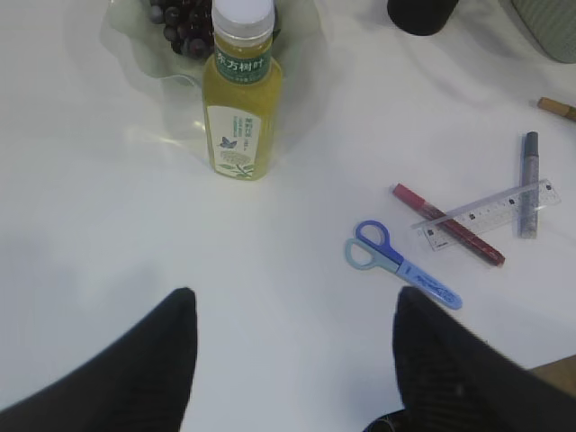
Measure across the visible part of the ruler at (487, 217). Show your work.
Physical size ≈ 3.2 cm
Opposite edges: (481, 200), (492, 228)
Size in pixels = √((492 − 481)² + (228 − 200)²) = 30 px
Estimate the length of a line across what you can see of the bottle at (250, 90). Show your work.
Physical size ≈ 6.0 cm
Opposite edges: (202, 90), (280, 90)
Size in pixels = 280 − 202 = 78 px
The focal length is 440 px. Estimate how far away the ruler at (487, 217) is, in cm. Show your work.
Distance from the camera = focal length × physical size ÷ size in pixels = 440 × 3.2 ÷ 30 = 46.9 cm
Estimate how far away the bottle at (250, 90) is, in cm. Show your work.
Distance from the camera = focal length × physical size ÷ size in pixels = 440 × 6.0 ÷ 78 = 33.8 cm
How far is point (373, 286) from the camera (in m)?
0.43
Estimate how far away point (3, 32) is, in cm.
49.4
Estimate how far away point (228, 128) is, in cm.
36.5
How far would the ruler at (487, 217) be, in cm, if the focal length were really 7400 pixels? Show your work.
Distance from the camera = focal length × physical size ÷ size in pixels = 7400 × 3.2 ÷ 30 = 789.3 cm
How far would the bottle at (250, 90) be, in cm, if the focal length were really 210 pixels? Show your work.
Distance from the camera = focal length × physical size ÷ size in pixels = 210 × 6.0 ÷ 78 = 16.2 cm
